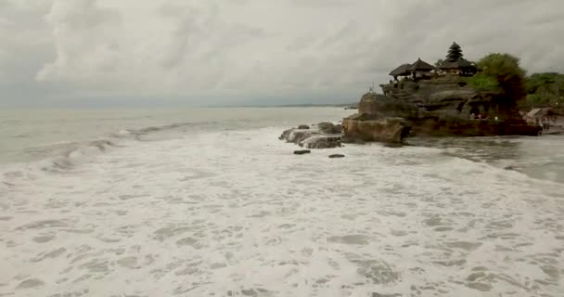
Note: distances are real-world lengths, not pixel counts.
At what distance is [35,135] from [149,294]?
41.0m

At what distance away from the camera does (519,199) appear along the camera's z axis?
10680mm

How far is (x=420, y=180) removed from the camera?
13.8 m

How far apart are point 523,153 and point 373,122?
10930 mm

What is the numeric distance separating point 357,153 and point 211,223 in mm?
15214

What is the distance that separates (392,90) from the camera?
147 ft

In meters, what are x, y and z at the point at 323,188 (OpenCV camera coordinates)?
(1.53, 1.49, 12.69)

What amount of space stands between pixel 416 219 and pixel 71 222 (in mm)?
9009

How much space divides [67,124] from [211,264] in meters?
64.3

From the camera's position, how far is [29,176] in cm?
1447

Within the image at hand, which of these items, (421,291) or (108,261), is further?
(108,261)

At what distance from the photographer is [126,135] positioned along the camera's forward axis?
1443 inches

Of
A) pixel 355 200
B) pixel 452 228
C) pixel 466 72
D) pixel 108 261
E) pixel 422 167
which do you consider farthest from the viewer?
pixel 466 72

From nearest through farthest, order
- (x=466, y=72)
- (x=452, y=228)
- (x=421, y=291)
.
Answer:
(x=421, y=291) < (x=452, y=228) < (x=466, y=72)

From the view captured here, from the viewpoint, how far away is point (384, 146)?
26469mm

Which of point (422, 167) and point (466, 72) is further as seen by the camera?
point (466, 72)

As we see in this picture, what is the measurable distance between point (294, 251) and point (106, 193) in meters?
8.21

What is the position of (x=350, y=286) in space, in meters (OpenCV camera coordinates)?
(1.12, 2.26, 5.64)

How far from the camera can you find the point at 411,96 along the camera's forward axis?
1645 inches

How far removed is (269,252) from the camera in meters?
7.04

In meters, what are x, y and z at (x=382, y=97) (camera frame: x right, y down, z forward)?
(9.62, -4.83, 32.81)

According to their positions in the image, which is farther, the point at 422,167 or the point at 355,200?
the point at 422,167

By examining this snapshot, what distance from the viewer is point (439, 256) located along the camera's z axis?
6.73m
